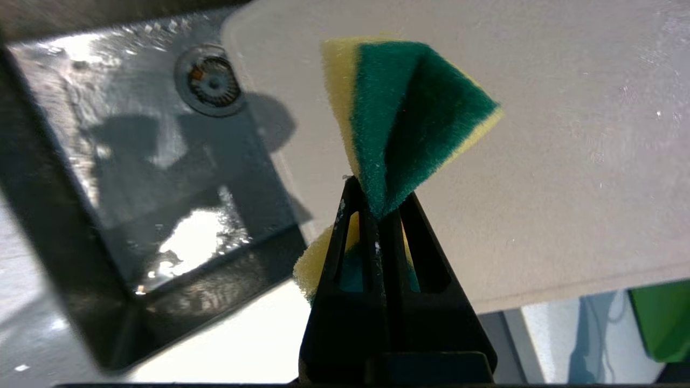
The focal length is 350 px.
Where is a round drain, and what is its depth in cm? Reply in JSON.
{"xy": [207, 85], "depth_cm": 57.8}
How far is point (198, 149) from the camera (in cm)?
55.9
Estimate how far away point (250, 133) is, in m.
0.60
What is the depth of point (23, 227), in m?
0.31
